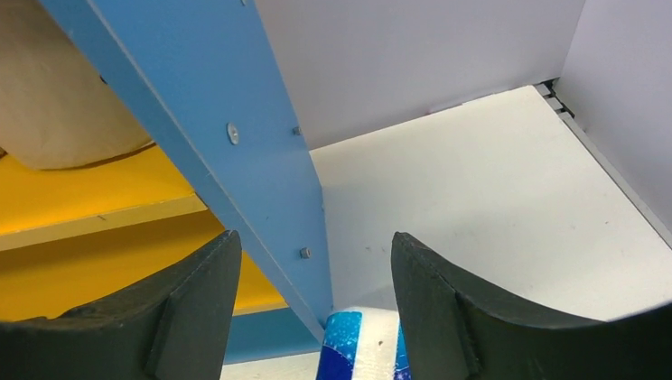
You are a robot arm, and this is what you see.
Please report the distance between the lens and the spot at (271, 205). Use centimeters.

That's 23.9 cm.

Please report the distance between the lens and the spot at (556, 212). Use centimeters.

That's 41.9 cm.

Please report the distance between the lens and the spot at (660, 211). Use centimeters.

That's 42.4 cm.

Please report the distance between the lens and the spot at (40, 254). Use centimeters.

That's 33.5 cm.

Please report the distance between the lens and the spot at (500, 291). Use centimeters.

That's 9.1 cm.

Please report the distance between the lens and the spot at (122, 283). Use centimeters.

That's 30.2 cm.

